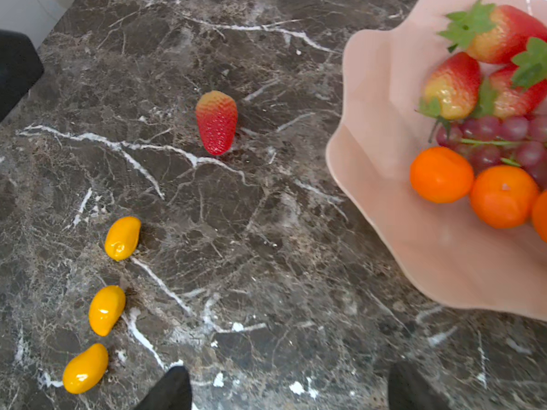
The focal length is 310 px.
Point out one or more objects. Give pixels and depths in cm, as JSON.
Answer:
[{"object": "pink scalloped fruit bowl", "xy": [470, 274], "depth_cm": 19.2}]

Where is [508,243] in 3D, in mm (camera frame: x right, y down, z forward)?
(167, 25, 210)

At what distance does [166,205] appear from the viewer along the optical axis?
0.31 metres

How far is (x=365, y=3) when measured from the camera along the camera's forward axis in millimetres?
329

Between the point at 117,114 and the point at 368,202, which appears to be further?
the point at 117,114

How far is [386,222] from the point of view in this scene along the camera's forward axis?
0.21m

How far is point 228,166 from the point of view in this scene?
1.014ft

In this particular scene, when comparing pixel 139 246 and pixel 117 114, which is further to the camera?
pixel 117 114

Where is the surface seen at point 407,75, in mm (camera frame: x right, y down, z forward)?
(115, -104, 256)

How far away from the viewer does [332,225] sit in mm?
265

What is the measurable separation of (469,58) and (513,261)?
151 millimetres

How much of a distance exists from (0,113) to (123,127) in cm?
24.4

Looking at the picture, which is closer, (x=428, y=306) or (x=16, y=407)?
(x=428, y=306)

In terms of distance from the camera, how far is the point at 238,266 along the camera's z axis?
0.28 metres

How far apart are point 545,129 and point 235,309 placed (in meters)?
0.26

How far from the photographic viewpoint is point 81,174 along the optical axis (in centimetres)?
35.3

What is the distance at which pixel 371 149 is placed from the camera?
9.46 inches

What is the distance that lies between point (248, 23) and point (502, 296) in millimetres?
352
